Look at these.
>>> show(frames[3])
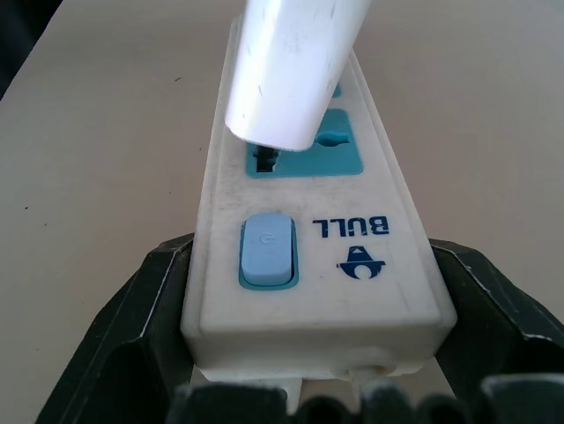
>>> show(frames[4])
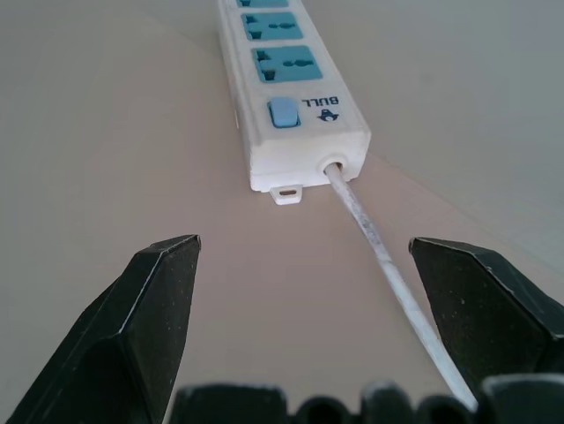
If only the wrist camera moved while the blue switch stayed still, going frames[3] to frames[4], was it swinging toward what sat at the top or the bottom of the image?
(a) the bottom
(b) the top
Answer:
a
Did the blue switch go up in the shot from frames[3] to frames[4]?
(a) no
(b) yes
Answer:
b
